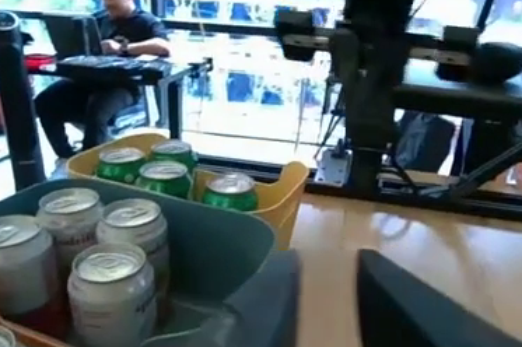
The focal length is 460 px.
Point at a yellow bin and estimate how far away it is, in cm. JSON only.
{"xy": [274, 210], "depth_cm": 47.2}
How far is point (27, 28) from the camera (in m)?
2.672
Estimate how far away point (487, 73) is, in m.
1.059
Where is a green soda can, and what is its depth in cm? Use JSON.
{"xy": [122, 161], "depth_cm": 53.5}
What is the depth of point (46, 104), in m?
2.255
